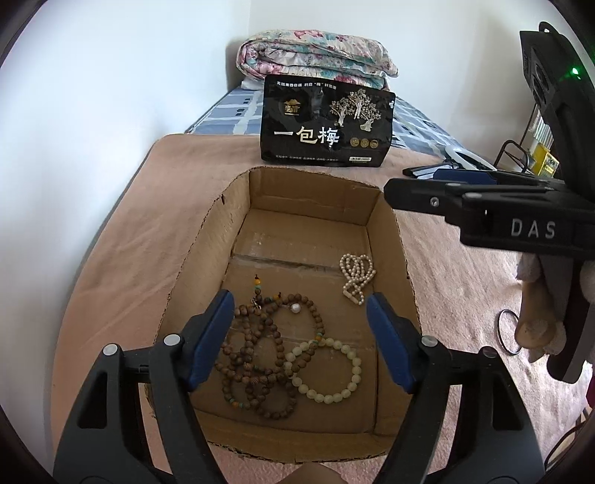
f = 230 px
Q1. Are the camera and the point at (322, 362) separated by more than 390 mm? Yes or no?
A1. No

Q2. Checking: how far is the point at (145, 245) from the point at (476, 336) in millimetres? Just the number.
A2. 409

Q3. Estimate how far from the lens the point at (161, 102) is. (in millimetres) Just the number.
A3. 373

Q4. the depth at the point at (205, 287) in millimetres? Just the number.
A4. 181

Q5. Say the depth of the point at (476, 336). (in millimetres) Just the number.
A5. 187

Q6. Estimate how far from the lens the point at (473, 112) is. (in millimetres) Just the number.
A6. 1265

Q7. How far is the point at (104, 237) from me, looking through this camera in millimetres? Just the number.
A7. 227

Q8. Let me know the depth of the point at (145, 245). (in millimetres) Just the number.
A8. 233

